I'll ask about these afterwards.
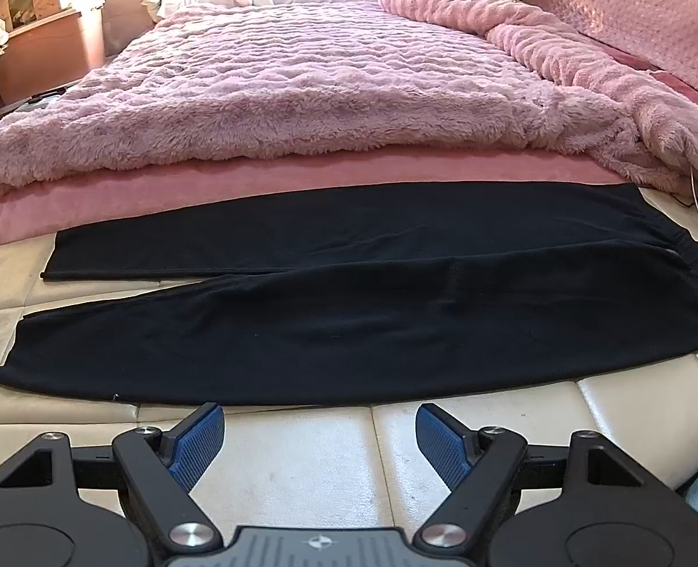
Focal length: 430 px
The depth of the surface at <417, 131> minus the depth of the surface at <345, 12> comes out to -1016 mm.
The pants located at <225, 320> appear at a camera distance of 405 mm.
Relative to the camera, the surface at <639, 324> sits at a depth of 404 mm.
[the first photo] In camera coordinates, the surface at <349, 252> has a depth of 481 mm.
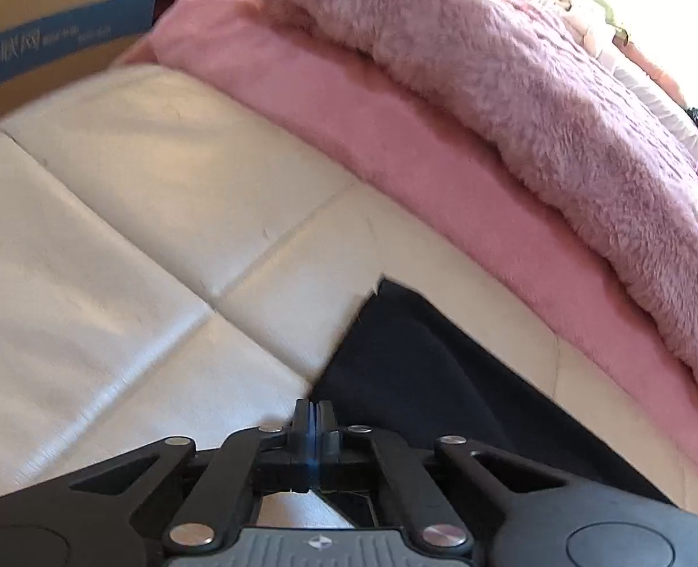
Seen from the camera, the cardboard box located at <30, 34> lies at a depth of 622 mm.
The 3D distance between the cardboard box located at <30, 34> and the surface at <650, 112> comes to 2124 mm.
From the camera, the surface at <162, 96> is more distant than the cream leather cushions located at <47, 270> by 122 mm.
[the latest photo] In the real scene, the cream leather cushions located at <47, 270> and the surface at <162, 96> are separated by 194 mm, point to point.
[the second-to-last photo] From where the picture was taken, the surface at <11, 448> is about 286 mm away.
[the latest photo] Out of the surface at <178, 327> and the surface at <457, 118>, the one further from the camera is the surface at <457, 118>.
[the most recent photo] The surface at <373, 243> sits 297 mm from the camera.
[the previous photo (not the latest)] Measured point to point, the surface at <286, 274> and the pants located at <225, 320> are 78 mm apart.
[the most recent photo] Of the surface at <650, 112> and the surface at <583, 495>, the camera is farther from the surface at <650, 112>.
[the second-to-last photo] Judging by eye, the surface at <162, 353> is 376 mm from the camera.
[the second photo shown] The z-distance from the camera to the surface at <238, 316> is 220 mm.
